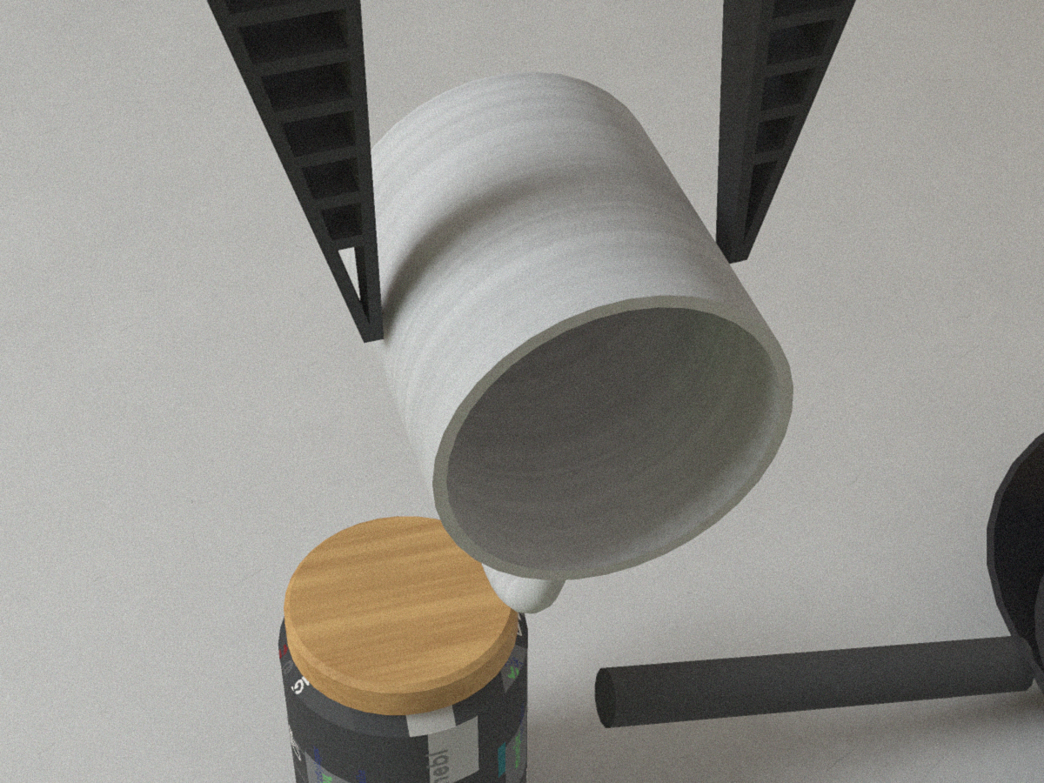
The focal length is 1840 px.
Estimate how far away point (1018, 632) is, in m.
0.715
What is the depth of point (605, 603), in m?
0.780
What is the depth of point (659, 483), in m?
0.420
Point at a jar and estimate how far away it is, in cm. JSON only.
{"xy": [402, 661], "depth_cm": 58.3}
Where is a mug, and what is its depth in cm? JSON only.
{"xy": [598, 404], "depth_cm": 44.1}
